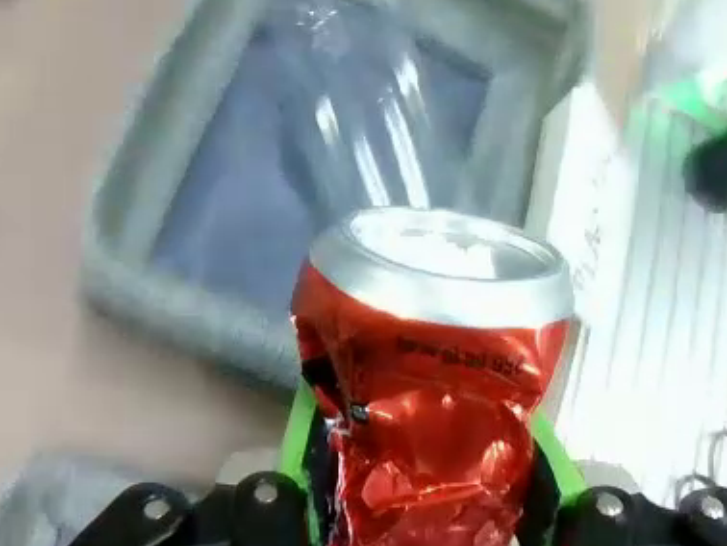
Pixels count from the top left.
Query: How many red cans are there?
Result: Just one.
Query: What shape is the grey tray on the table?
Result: It is roughly rectangular with rounded corners.
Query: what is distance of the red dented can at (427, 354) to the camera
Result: 0.119 m
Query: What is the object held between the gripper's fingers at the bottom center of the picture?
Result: It is a crushed red drink can with a silver end.
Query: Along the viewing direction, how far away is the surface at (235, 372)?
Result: 0.382 m
